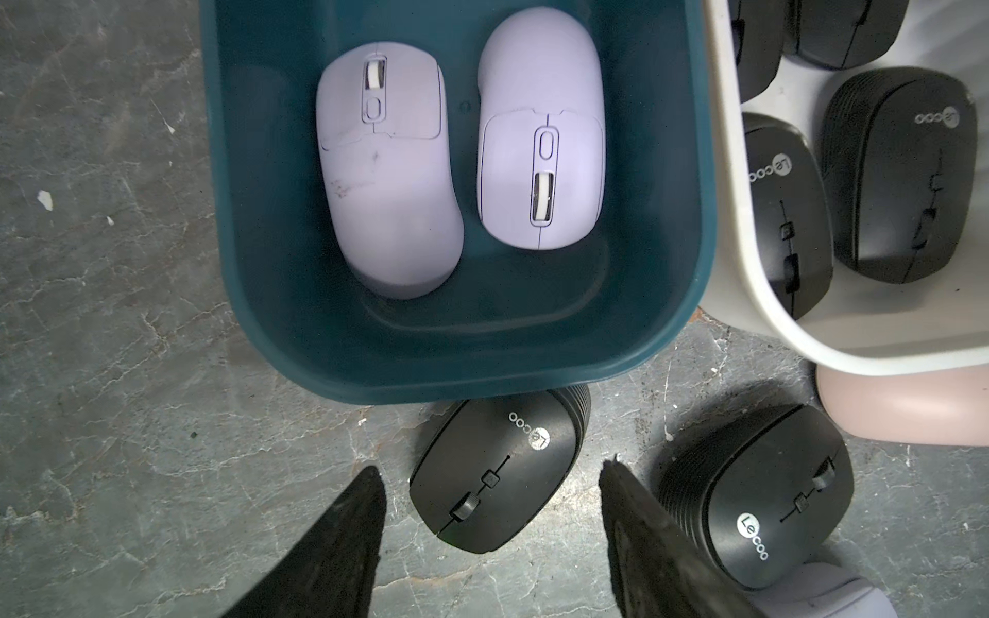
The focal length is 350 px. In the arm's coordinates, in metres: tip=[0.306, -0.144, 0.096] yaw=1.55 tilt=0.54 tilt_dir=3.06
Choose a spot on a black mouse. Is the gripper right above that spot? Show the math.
Black mouse: at (499, 458)
Going straight down, the gripper lands at: (490, 429)
Gap right in the image: about 0.004 m
Gap up in the image: about -0.012 m
Image right, in the arm's axes = (cos(yaw), sin(yaw)) = (cos(1.55), sin(1.55)) = (0.021, 1.000)
Image up, in the arm's axes = (-sin(yaw), cos(yaw)) = (-1.000, 0.021)
Move = gap right * image right + gap up * image up = 0.004 * (0.021, 1.000) + (-0.012) * (-1.000, 0.021) = (0.012, 0.004) m
Goal = tip + move = (0.306, -0.144) + (0.012, 0.004) = (0.318, -0.140) m
Distance to move = sqrt(0.012^2 + 0.004^2) = 0.013 m
Lined up (within 0.02 m)? 0.013 < 0.02, so yes
